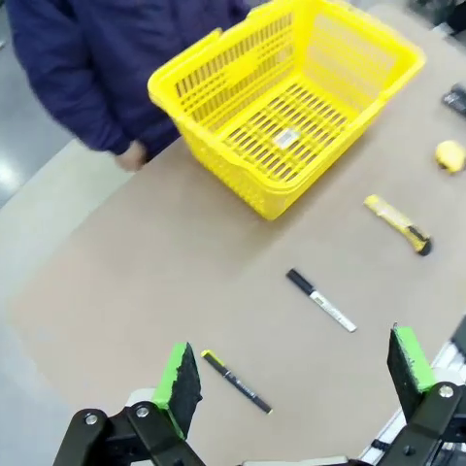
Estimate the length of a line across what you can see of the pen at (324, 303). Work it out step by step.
Physical span: about 13.8 cm
Edge pixels: (288, 271), (354, 330)
Span in pixels = sqrt((354 - 288)^2 + (330 - 271)^2) = 89 px
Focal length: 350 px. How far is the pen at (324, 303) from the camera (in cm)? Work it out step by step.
Distance = focal length * physical span / span in pixels = 350 * 13.8 / 89 = 54.3 cm
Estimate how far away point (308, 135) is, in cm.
62.7
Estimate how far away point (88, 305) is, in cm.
50.9
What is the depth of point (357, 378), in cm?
49.6
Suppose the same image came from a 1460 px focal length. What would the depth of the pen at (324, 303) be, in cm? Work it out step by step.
Distance = focal length * physical span / span in pixels = 1460 * 13.8 / 89 = 226.4 cm
